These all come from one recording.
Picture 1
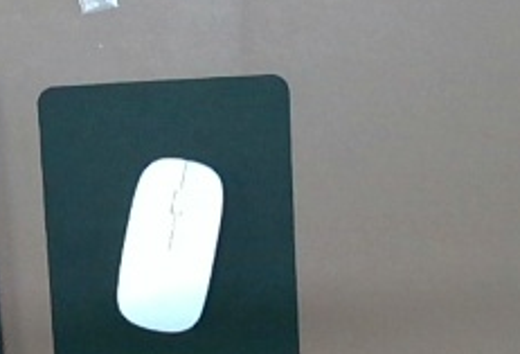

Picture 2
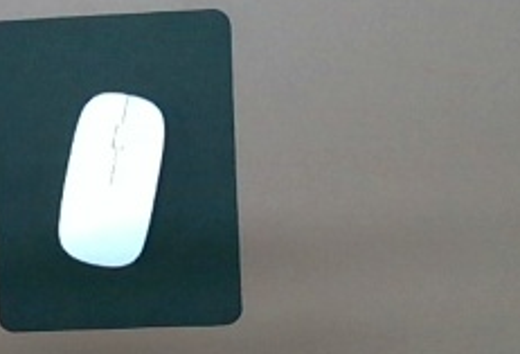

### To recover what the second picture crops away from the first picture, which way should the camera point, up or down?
up

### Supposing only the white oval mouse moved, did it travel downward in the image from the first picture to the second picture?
no

